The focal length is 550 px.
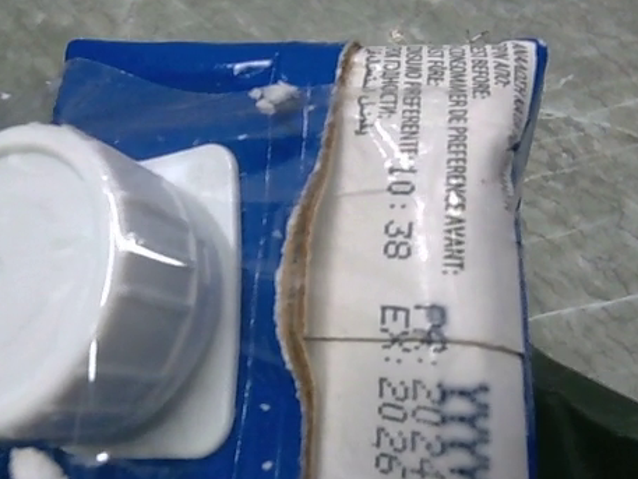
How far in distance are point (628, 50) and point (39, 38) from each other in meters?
0.359

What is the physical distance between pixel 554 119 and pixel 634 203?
63mm

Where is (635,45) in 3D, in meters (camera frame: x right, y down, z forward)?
(0.184, -0.113, 0.309)

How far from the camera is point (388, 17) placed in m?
0.333

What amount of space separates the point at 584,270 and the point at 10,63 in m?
0.361

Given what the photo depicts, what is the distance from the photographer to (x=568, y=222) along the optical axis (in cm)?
28.2

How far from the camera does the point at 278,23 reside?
34.1 centimetres

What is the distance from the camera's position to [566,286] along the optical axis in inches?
10.73

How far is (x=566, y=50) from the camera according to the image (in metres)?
0.313

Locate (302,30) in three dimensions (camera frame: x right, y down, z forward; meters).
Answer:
(-0.010, -0.127, 0.337)

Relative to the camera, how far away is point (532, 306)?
272 millimetres

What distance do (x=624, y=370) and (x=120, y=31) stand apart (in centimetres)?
34.9

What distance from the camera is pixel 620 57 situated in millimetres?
308

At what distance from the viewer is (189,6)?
353 mm

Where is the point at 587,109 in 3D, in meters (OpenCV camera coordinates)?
(0.151, -0.073, 0.300)

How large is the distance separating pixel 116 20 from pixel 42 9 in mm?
52

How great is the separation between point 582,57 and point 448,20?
3.20 inches

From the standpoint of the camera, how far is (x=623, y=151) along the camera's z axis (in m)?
0.291
